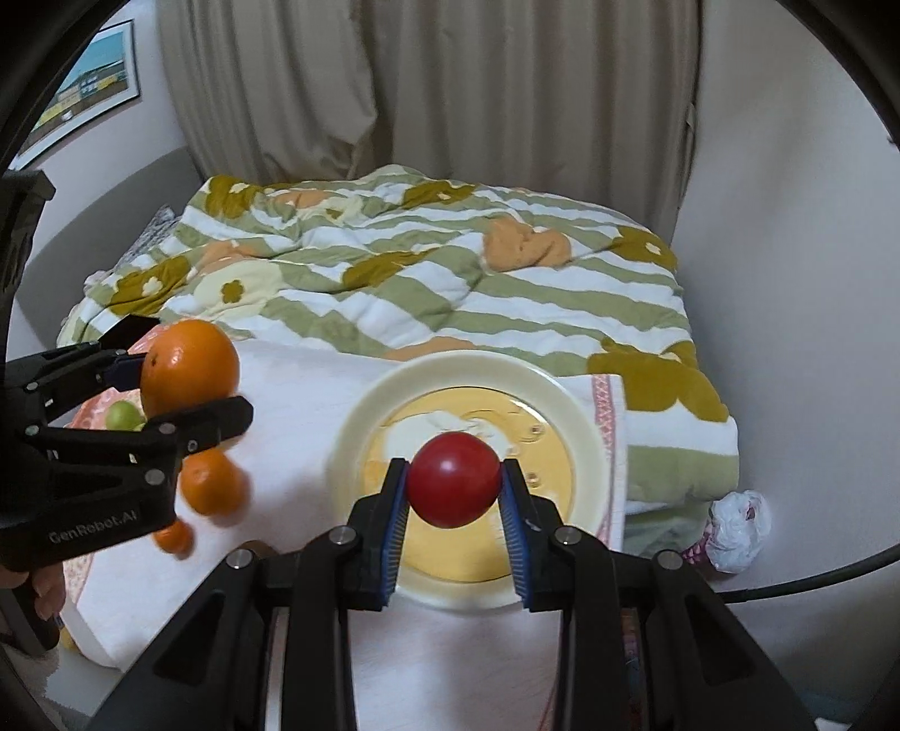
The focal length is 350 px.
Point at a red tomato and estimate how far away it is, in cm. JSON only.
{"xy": [454, 473], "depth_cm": 10.3}
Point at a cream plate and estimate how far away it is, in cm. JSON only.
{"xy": [523, 382], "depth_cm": 28.6}
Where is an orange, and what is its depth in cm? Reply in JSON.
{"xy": [192, 366], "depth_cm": 11.7}
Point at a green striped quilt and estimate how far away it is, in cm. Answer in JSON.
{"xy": [382, 262], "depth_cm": 72.8}
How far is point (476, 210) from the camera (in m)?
0.92
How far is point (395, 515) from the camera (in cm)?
8.6
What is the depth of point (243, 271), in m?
0.73
